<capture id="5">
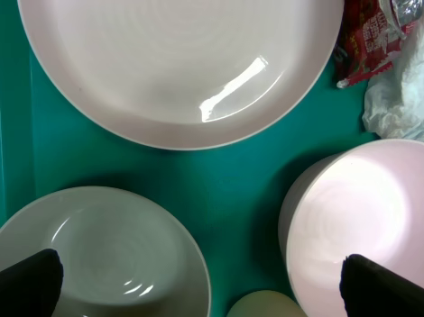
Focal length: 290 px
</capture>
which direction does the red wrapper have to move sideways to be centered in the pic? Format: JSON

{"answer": "left"}

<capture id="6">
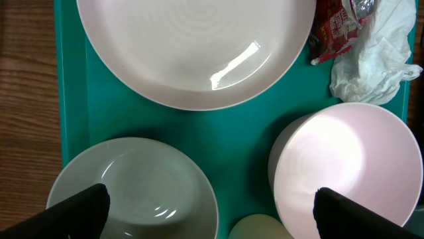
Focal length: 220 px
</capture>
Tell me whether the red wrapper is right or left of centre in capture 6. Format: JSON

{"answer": "right"}

